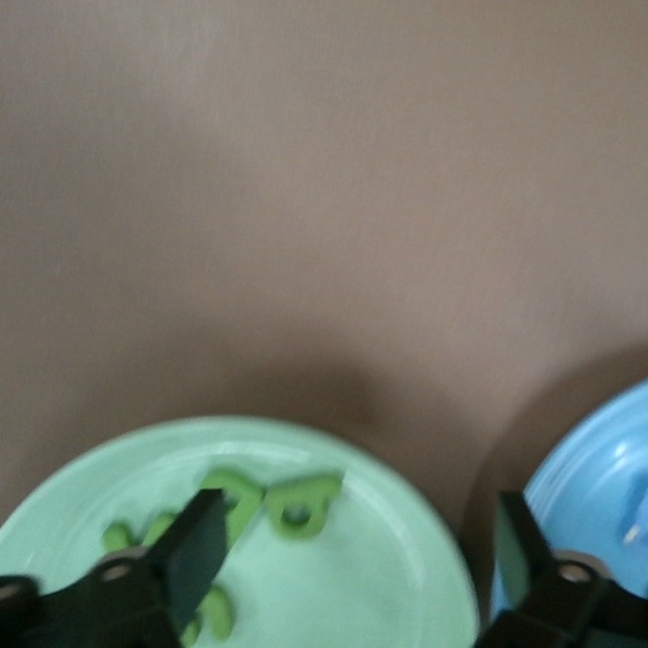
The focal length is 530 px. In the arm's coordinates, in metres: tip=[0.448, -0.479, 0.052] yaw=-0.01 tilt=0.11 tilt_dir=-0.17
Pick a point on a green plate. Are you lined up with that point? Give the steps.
Green plate: pixel (362, 581)
Going straight down, the gripper lands at: (355, 476)
Gap right in the picture ≈ 0.003 m
Gap up in the picture ≈ -0.052 m
Picture right, in the arm's axes = (cos(yaw), sin(yaw)) = (cos(-0.01), sin(-0.01)) = (1.000, -0.010)
Picture up, in the arm's axes = (-sin(yaw), cos(yaw)) = (0.010, 1.000)
Move = gap right * picture right + gap up * picture up = 0.003 * (1.000, -0.010) + (-0.052) * (0.010, 1.000) = (0.002, -0.052) m
Goal = tip + move = (0.448, -0.479) + (0.002, -0.052) = (0.450, -0.531) m
Length of the move = sqrt(0.002^2 + (-0.052)^2) = 0.052 m
Lined up (within 0.02 m)? 0.052 >= 0.02, so no
